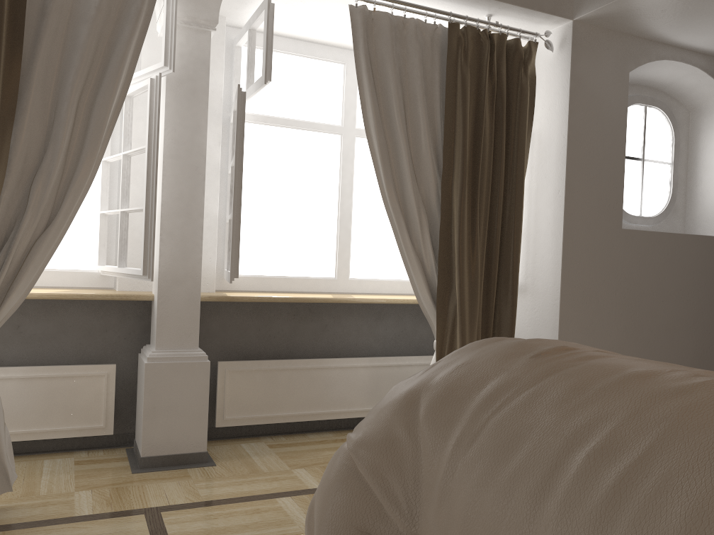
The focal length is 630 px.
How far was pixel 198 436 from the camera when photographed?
3.00 m

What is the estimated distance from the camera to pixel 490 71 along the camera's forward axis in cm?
320

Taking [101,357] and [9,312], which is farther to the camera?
[101,357]

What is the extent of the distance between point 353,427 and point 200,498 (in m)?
1.34

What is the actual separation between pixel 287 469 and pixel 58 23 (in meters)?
2.15

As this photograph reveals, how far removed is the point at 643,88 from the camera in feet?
12.5

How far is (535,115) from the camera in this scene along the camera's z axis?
11.5 ft

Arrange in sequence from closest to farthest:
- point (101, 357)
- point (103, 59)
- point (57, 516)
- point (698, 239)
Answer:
point (57, 516) → point (103, 59) → point (101, 357) → point (698, 239)

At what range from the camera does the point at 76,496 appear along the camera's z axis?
2.55m

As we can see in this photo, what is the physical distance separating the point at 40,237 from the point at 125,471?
1149mm

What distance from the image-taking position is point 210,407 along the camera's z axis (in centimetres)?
343

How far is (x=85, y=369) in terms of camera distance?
3.06 m

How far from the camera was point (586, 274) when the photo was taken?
131 inches

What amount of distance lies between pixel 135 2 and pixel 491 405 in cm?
241

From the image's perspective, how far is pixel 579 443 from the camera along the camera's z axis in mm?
629

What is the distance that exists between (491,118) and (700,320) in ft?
5.86

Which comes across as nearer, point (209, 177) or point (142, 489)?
point (142, 489)

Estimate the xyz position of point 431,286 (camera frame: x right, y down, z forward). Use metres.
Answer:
(0.37, 0.10, 3.18)

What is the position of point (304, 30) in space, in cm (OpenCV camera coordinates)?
(-30, -134, 355)

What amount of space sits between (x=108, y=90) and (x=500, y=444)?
2.31 metres

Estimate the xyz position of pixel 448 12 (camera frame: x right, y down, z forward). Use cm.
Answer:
(45, -124, 306)

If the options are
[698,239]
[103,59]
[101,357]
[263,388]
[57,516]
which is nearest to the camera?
[57,516]

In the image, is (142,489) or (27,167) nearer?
(27,167)
